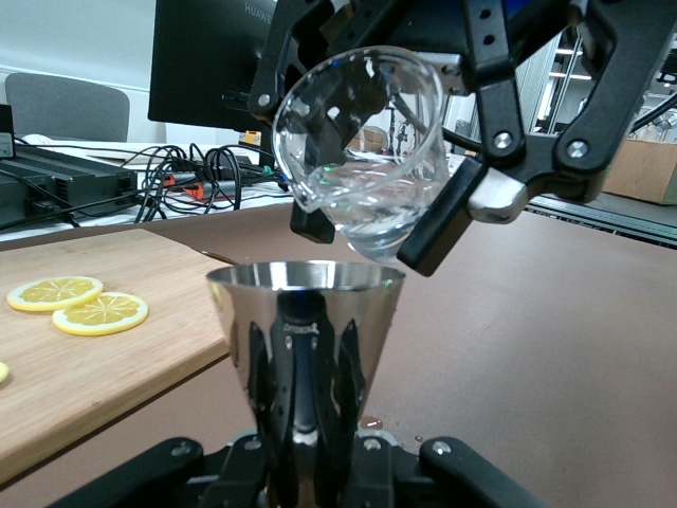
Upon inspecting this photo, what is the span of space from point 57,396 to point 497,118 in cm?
25.0

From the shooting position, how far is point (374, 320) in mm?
91

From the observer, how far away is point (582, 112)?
134 millimetres

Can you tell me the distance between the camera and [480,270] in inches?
23.85

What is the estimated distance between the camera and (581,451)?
0.268 meters

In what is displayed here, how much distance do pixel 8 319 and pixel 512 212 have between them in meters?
0.313

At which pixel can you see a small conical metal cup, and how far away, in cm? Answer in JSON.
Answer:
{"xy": [305, 340], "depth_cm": 8.5}

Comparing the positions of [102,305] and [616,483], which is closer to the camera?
[616,483]

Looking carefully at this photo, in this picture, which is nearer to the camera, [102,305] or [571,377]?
[102,305]

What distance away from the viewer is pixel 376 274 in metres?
0.135

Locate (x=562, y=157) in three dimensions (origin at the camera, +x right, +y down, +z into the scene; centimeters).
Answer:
(7.2, -3.3, 13.4)

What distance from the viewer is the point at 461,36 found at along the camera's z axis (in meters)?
0.157

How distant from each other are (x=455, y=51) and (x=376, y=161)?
0.057 meters

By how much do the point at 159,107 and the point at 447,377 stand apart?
76.2 cm

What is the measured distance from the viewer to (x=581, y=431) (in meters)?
0.288

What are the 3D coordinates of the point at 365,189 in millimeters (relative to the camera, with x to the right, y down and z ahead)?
(8, -24, 143)

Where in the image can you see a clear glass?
[365,159]

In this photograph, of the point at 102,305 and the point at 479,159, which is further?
the point at 102,305

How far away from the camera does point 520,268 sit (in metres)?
0.648
